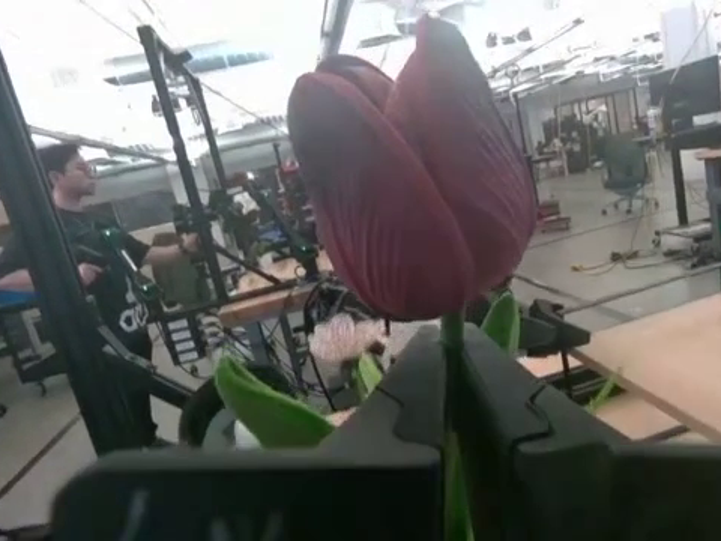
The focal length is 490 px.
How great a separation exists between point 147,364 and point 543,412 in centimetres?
57.7

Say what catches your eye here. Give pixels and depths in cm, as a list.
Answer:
- stem [449, 344]: 9.2 cm
- dark red bud [412, 167]: 8.3 cm

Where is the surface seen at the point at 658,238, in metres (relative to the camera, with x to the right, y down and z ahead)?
(2.380, -0.258, 3.643)

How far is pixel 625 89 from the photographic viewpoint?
4.285m

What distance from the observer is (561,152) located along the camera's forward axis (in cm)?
469.8

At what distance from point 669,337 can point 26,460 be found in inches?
131.63

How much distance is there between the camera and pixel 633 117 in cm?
429.7

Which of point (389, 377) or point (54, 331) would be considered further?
point (54, 331)

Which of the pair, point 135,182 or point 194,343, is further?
point 135,182

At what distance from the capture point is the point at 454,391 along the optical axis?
85mm

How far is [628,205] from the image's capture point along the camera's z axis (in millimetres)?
4410

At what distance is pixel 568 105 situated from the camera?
15.074 feet

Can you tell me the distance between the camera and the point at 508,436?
62mm

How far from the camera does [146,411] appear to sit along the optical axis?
0.570 m

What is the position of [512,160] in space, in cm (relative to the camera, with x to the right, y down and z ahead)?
(2.8, -2.0, 8.7)

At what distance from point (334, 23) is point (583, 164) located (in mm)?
2708

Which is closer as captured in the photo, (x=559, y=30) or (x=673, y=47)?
(x=673, y=47)

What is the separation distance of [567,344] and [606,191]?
4714mm
